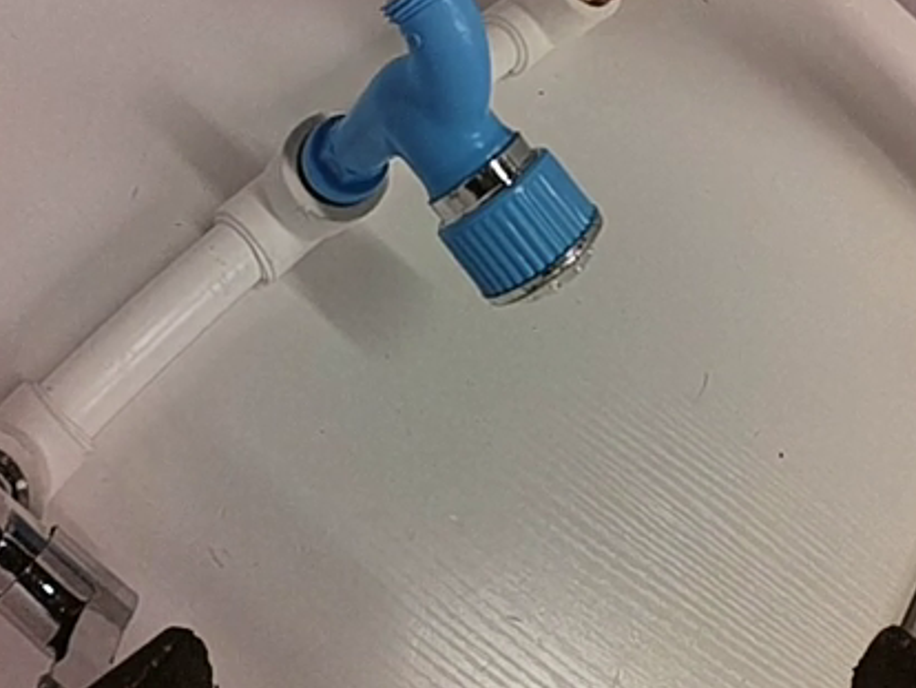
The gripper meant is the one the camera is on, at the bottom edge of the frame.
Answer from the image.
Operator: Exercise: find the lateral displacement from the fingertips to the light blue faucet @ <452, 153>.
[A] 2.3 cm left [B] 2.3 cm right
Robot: A
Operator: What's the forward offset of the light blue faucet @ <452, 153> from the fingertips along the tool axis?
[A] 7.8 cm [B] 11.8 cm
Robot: B
